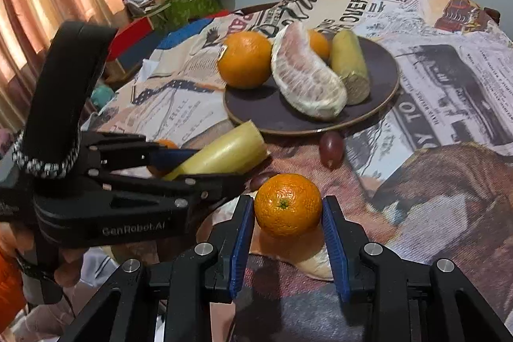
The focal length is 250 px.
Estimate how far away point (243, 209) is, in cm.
10.4
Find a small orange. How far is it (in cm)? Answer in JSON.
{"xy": [287, 205], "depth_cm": 10.6}
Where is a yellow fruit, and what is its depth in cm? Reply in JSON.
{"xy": [320, 43], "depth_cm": 24.9}
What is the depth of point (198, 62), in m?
0.352
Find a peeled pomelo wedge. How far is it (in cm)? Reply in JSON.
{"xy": [307, 82], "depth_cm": 21.2}
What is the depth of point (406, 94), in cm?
21.7
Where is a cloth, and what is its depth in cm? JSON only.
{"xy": [471, 170], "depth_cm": 14.7}
